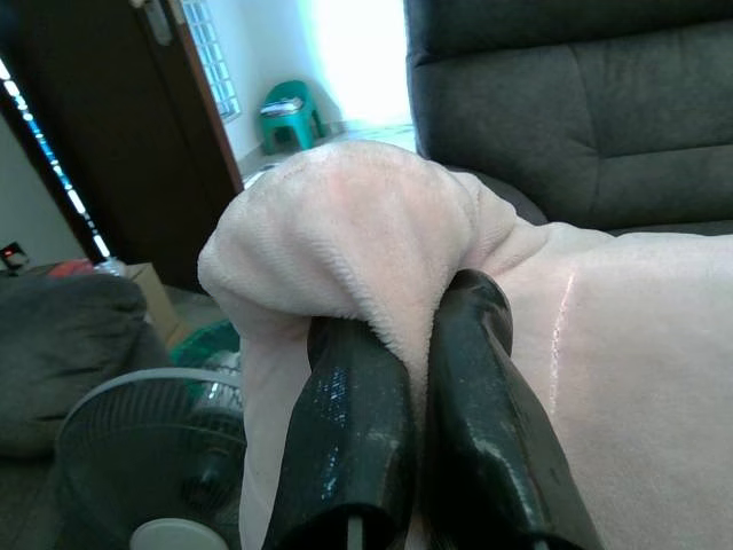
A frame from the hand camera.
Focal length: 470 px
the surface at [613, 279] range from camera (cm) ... 11.1
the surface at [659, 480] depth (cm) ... 8.4
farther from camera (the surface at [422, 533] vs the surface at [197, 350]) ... surface at [197, 350]
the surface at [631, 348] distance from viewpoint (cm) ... 9.8
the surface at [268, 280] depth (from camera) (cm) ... 8.0
